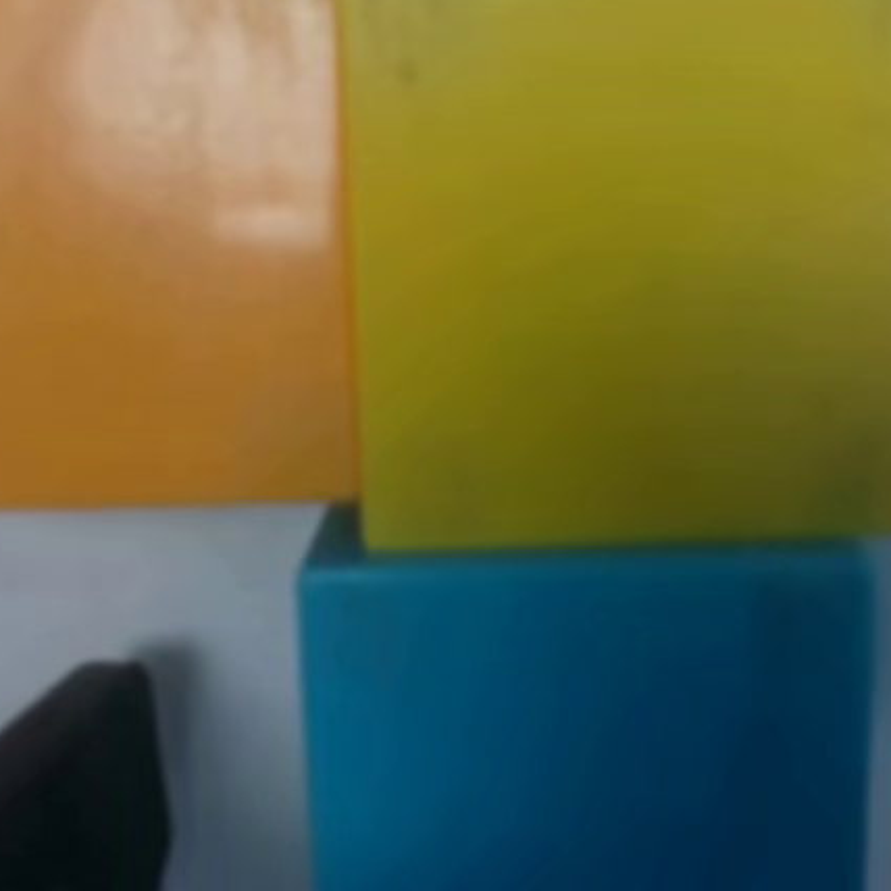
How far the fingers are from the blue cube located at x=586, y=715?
3 cm.
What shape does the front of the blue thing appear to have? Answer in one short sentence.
It looks like a square or rectangle with straight edges.
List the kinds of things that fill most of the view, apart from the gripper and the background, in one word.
Blocks
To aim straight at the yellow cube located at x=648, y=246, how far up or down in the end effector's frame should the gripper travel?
Up: 5 cm.
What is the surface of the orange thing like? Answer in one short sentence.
It is smooth and shiny, with pale reflections near the top.
